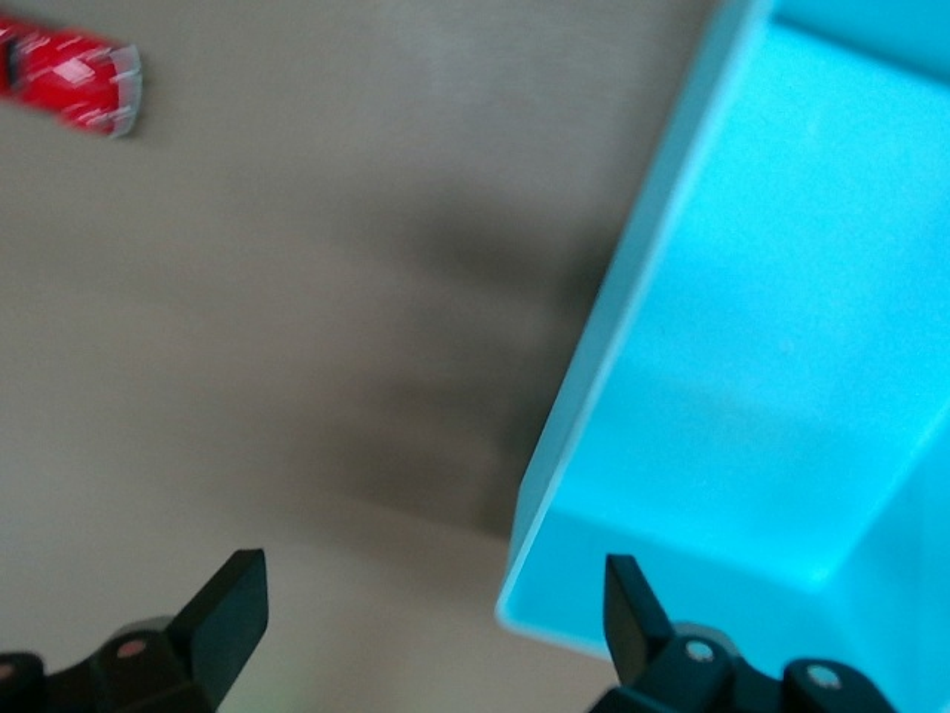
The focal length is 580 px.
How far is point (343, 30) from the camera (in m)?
0.28
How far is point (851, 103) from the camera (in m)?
0.28
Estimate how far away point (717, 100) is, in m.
0.19
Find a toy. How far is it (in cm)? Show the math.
Pixel: (74, 77)
Endpoints: (57, 118), (77, 31)
Apparent size = √((77 − 57)² + (118 − 31)²) = 89 px
True size ≈ 4.5 cm
Distance = focal length × true size ÷ apparent size = 580 × 4.5 ÷ 89 = 29.3 cm
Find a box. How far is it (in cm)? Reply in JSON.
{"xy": [772, 372], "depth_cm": 33.2}
